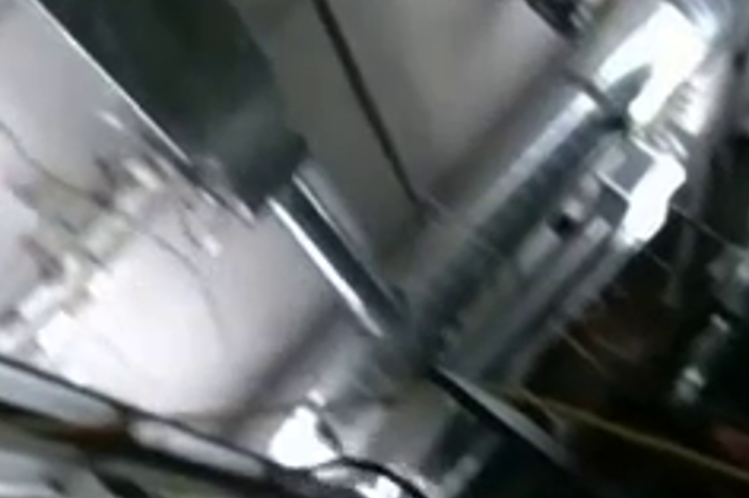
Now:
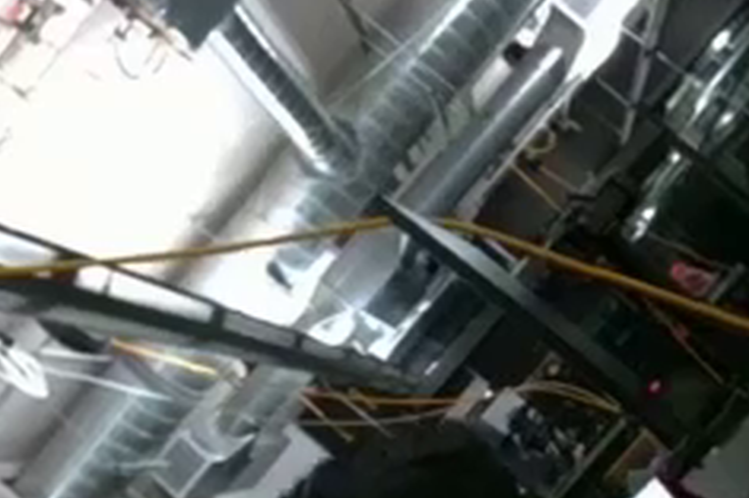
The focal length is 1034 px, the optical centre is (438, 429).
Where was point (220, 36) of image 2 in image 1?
[281, 206]
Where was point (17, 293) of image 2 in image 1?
[76, 446]
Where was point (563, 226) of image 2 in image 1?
[609, 391]
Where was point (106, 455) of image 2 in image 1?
out of view
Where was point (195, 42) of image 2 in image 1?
[257, 212]
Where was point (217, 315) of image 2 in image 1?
[268, 471]
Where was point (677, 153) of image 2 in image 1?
[724, 321]
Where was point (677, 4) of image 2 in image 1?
[721, 181]
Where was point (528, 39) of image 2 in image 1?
[577, 212]
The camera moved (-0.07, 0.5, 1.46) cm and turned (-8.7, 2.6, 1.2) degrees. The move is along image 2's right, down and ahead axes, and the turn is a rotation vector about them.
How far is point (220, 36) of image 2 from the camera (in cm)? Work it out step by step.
Same point in image 1: (281, 206)
Lens distortion: small
With the camera's turn undone = (281, 206) rotated by (8.7, -2.6, -1.2) degrees = (218, 36)
Parallax in x = 218 - 220 = -2 px, too small to triangulate
Estimated depth ≈ 346.1 cm
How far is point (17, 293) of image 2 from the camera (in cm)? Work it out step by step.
Same point in image 1: (76, 446)
Lens distortion: small
With the camera's turn undone = (76, 446) rotated by (8.7, -2.6, -1.2) degrees = (18, 295)
Parallax in y = 295 - 293 = 2 px, too small to triangulate
Estimated depth ≈ 273.1 cm
